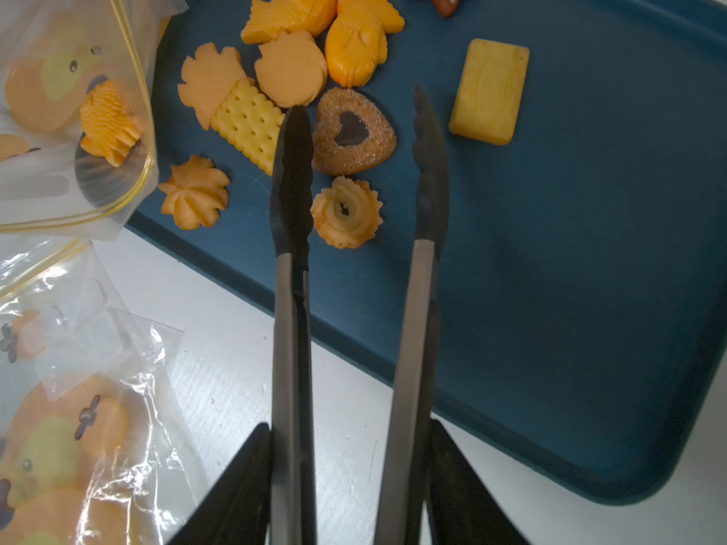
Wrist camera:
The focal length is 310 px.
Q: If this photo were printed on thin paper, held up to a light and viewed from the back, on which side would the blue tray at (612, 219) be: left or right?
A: Left
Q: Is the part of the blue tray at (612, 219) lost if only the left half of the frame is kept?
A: Yes
